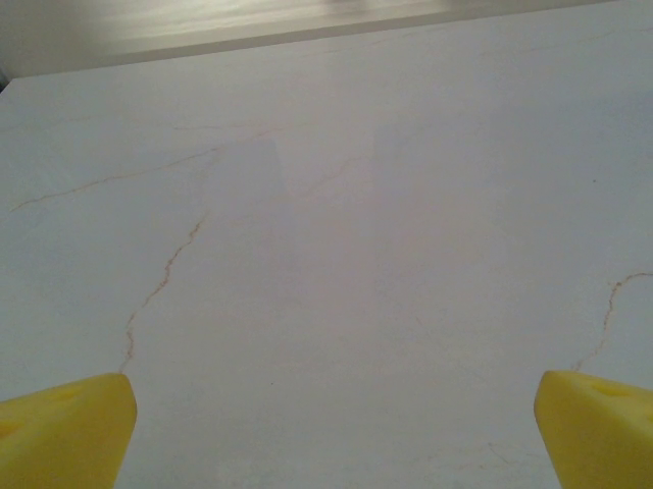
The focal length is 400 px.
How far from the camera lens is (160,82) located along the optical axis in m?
0.343

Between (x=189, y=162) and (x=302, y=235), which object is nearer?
(x=302, y=235)

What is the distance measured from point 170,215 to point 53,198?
8.7 cm

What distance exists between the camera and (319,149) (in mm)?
260

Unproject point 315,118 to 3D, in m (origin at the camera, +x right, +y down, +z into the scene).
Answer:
(-0.008, -0.089, 0.284)

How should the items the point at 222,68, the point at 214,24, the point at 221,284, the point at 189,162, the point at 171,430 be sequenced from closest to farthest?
the point at 171,430
the point at 221,284
the point at 189,162
the point at 222,68
the point at 214,24

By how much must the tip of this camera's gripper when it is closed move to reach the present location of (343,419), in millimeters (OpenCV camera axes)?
(5, 31, 57)

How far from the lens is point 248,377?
16.4 centimetres

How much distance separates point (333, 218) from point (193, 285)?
3.15 inches

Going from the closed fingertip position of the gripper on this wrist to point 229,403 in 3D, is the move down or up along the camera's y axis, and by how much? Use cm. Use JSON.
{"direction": "down", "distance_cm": 2.8}

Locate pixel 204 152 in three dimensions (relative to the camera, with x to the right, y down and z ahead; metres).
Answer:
(-0.082, -0.062, 0.269)

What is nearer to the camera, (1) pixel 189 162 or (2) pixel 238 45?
(1) pixel 189 162

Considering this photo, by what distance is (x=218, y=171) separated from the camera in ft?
0.835

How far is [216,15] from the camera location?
0.378 metres

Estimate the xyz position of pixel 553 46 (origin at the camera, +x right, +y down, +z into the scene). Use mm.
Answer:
(183, -160, 322)

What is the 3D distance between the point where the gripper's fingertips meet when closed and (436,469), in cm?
7.0

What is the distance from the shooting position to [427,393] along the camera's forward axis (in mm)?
153

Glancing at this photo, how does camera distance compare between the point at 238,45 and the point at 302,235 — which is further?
the point at 238,45

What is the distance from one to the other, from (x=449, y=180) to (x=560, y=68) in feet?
0.520

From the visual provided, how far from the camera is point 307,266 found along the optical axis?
19.8 cm

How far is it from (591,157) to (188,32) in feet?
1.190

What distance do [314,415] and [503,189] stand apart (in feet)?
0.509

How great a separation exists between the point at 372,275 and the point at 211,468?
10.3 centimetres

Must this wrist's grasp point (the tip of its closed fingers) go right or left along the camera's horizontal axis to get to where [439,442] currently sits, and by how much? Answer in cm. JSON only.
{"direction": "right", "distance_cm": 3.8}

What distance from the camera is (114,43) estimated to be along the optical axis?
15.27 inches

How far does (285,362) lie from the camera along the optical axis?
0.167 metres

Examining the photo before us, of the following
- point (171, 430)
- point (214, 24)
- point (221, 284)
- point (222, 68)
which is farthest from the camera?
point (214, 24)
